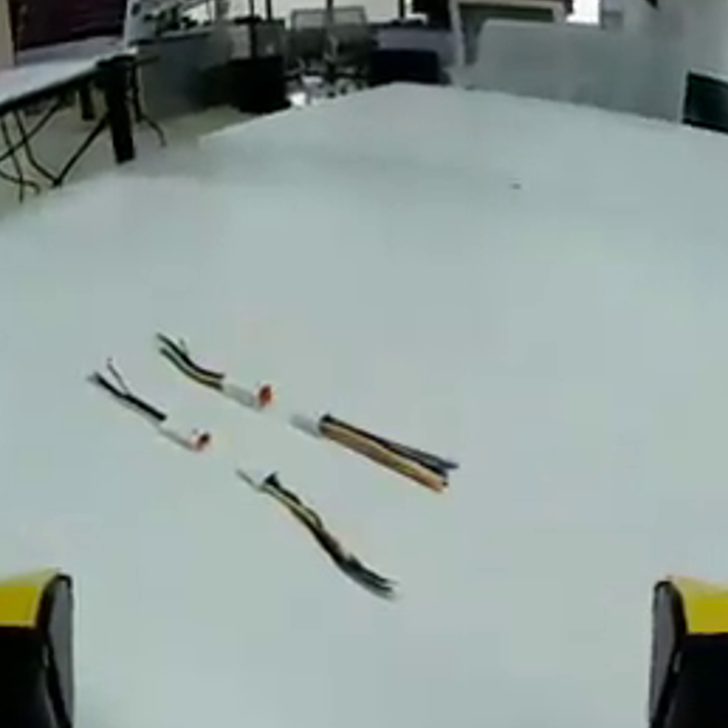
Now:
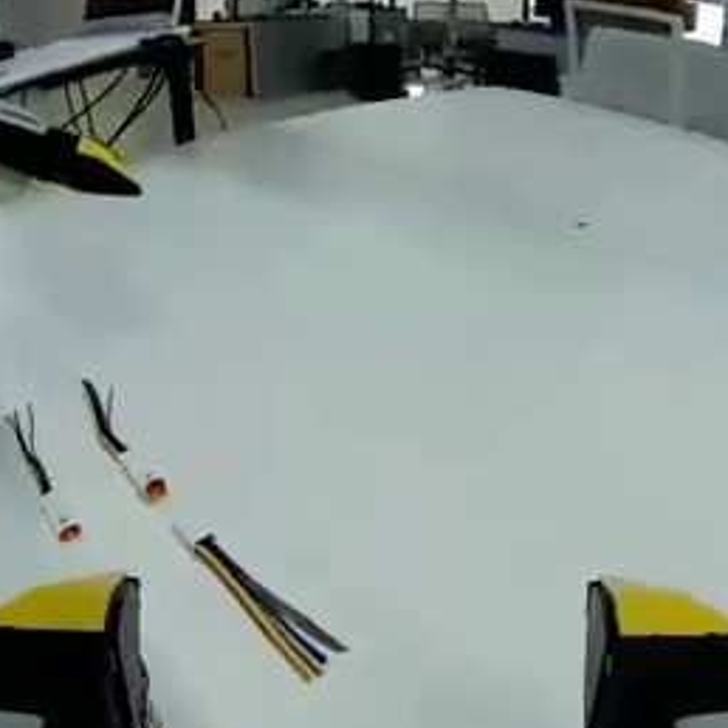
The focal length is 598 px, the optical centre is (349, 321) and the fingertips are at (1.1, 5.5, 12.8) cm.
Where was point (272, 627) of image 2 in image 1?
[397, 462]
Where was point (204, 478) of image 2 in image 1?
[297, 383]
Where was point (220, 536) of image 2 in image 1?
[329, 416]
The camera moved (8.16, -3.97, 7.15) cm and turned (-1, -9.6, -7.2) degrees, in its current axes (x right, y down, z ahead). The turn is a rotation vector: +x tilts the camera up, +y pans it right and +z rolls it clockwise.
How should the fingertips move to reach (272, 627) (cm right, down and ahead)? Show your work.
Same point in image 1: (397, 462)
Lens distortion: large, but it mostly cancels out here
Without the rotation = (397, 462) rotated by (1, 9.6, 7.2) degrees = (481, 466)
Parallax in x = 481 − 272 = 209 px
Pixels from centre = 481 − 349 = 132 px
Depth = (focal length × move right − pixels from centre × move ahead) ÷ parallax = (598 × 8.16 − 132 × 7.15) ÷ 209 = (4879.68 − 943.8) ÷ 209 = 3935.88 ÷ 209 = 18.8 cm
Right of the camera ≈ -2.7 cm
Down from the camera ≈ 10.7 cm
Offset = (right, down, depth) − fingertips = (-2.7, 10.7, 18.8) − (1.1, 5.5, 12.8) = (-3.8, 5.2, 6.0) cm
Between the fingers? no
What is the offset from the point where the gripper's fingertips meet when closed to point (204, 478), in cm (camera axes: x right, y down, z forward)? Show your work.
Same point in image 1: (297, 383)
Lens distortion: small
Without the rotation = (297, 383) rotated by (1, 9.6, 7.2) degrees = (390, 372)
Parallax in x = 390 − 204 = 186 px
Pixels from centre = 390 − 349 = 41 px
Depth = (focal length × move right − pixels from centre × move ahead) ÷ parallax = (598 × 8.16 − 41 × 7.15) ÷ 186 = (4879.68 − 293.15) ÷ 186 = 4586.53 ÷ 186 = 24.7 cm
Right of the camera ≈ -6.3 cm
Down from the camera ≈ 6.8 cm
Offset = (right, down, depth) − fingertips = (-6.3, 6.8, 24.7) − (1.1, 5.5, 12.8) = (-7.4, 1.3, 11.9) cm
Between the fingers? no
